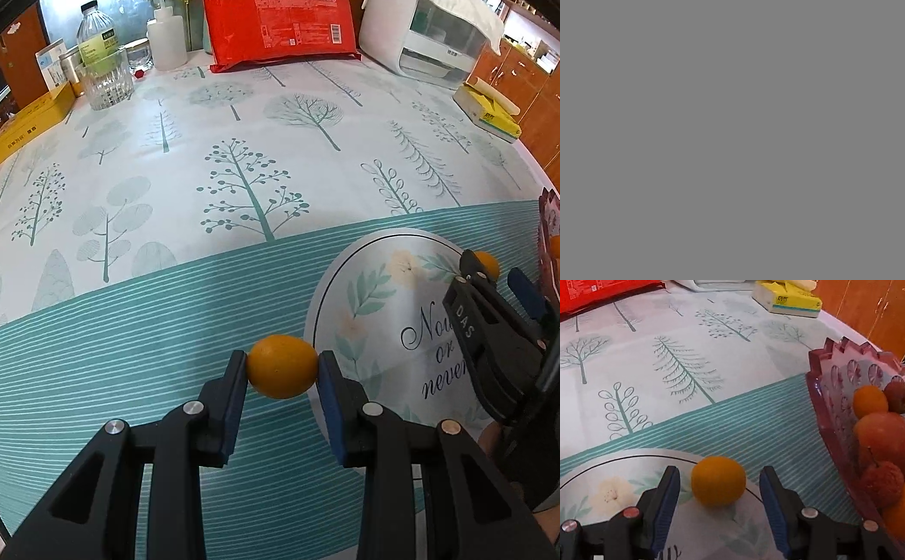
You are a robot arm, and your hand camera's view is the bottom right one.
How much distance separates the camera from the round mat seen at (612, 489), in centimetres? 12.8
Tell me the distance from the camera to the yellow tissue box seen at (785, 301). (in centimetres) 38.1
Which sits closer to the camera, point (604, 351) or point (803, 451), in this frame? point (803, 451)
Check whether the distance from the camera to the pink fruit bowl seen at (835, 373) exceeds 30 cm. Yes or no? No
